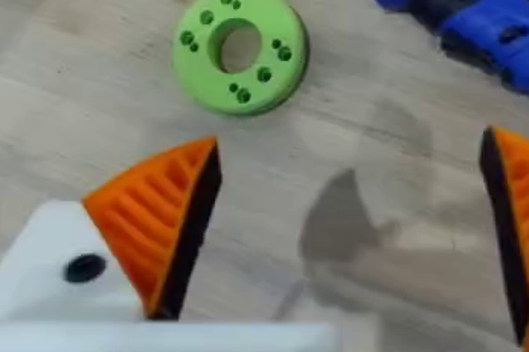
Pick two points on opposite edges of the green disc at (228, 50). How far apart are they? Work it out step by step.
True span ~ 9.1 cm
Edges: (174, 50), (307, 50)
Span in the image = 307 - 174 = 133 px
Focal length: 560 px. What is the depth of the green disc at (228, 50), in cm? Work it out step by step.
Distance from the camera = focal length * true span / span in the image = 560 * 9.1 / 133 = 38.3 cm
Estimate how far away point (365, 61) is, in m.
0.375
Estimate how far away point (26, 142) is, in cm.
40.7
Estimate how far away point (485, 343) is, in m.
0.338
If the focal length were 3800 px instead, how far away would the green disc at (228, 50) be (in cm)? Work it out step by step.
Distance from the camera = focal length * true span / span in the image = 3800 * 9.1 / 133 = 260.0 cm
